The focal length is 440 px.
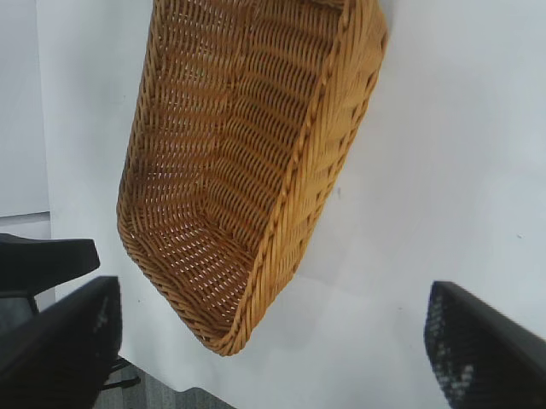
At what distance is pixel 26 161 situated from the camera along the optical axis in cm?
67.1

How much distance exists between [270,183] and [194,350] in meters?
0.206

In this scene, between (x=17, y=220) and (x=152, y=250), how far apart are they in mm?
427

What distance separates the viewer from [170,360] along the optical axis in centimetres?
48.1

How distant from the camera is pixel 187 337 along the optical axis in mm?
459

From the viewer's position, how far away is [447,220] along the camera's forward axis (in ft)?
0.903

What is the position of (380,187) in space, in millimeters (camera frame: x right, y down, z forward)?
(73, -5, 304)

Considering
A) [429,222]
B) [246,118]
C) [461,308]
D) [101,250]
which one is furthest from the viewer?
[101,250]

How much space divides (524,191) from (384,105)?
0.336ft

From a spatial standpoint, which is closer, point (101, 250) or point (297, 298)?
point (297, 298)

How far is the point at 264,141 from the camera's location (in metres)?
0.367

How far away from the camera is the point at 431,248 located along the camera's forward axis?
11.13 inches

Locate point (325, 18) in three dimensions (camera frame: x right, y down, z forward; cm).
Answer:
(3.6, -12.9, 31.9)

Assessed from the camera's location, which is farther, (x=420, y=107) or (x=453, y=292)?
(x=420, y=107)

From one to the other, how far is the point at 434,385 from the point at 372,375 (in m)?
0.045

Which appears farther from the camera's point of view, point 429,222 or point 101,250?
point 101,250

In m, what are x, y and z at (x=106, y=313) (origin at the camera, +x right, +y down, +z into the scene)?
(-0.042, 0.029, 0.110)

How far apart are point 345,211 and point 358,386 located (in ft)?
0.421

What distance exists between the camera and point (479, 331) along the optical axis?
0.096 meters

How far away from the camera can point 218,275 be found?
36.5 centimetres

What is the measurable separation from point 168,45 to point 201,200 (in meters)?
0.143

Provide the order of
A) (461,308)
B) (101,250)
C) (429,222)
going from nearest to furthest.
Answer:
(461,308) → (429,222) → (101,250)

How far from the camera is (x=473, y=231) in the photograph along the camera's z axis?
26.6 centimetres
